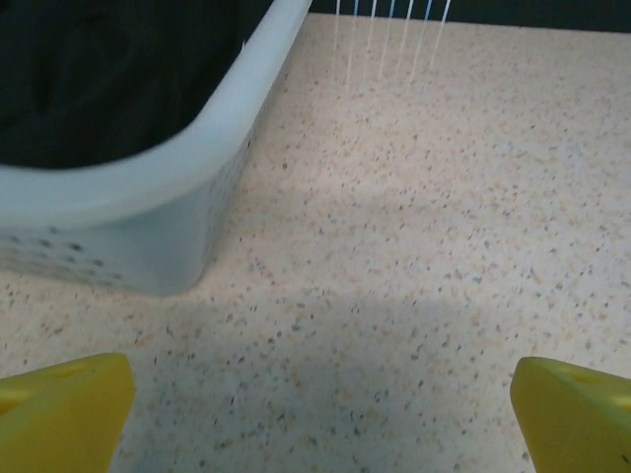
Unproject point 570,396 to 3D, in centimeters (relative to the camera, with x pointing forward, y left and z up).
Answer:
(7.3, -4.9, -3.1)

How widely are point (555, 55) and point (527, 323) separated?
303mm

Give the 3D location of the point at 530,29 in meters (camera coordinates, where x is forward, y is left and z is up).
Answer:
(0.391, -0.222, 0.213)

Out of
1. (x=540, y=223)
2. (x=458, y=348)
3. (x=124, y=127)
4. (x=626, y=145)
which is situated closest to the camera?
(x=124, y=127)

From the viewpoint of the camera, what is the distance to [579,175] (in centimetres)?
24.6

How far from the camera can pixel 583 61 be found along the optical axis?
13.79 inches

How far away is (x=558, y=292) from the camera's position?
0.19 meters

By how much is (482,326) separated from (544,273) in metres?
0.05

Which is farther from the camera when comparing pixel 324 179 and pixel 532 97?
pixel 532 97

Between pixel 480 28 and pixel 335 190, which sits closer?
pixel 335 190

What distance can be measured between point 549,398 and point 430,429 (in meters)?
0.08

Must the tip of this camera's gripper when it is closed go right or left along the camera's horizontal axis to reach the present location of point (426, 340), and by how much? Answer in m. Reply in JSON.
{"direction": "right", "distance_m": 0.048}

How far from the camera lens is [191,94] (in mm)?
162

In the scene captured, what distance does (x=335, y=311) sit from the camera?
0.18 metres

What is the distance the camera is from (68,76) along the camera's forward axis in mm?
139

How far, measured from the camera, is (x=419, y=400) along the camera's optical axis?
153mm

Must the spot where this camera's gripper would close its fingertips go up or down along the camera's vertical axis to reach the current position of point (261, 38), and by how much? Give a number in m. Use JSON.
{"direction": "up", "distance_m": 0.093}

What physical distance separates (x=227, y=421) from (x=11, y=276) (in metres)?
0.13

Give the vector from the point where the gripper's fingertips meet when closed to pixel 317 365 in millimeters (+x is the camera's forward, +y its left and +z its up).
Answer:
(68, 0, -20)

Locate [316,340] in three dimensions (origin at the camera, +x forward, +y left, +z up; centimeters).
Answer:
(16.8, -0.1, -4.6)

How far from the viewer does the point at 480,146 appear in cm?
26.2

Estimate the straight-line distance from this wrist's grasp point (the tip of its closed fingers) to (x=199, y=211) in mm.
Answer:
64

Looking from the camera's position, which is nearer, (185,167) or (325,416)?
(185,167)

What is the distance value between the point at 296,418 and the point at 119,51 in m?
0.15

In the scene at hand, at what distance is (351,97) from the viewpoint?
295 millimetres

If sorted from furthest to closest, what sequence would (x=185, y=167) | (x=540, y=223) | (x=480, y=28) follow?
(x=480, y=28), (x=540, y=223), (x=185, y=167)

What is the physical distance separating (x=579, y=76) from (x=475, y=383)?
0.31m
